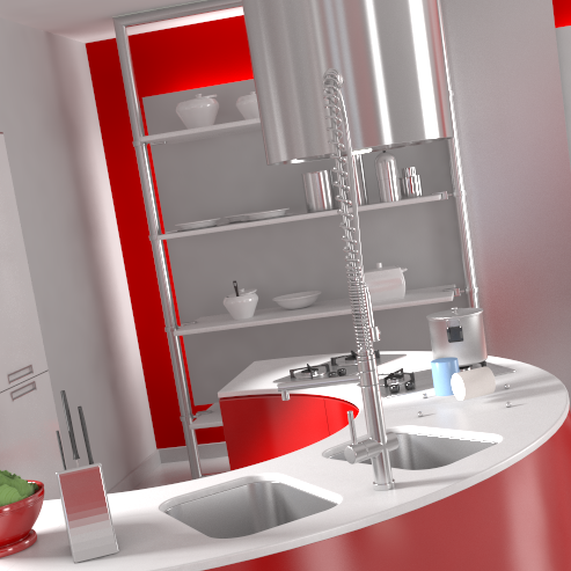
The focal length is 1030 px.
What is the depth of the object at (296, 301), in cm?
565.2
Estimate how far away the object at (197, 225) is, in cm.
546.5
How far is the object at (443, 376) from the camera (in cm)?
304.8
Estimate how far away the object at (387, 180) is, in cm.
523.6
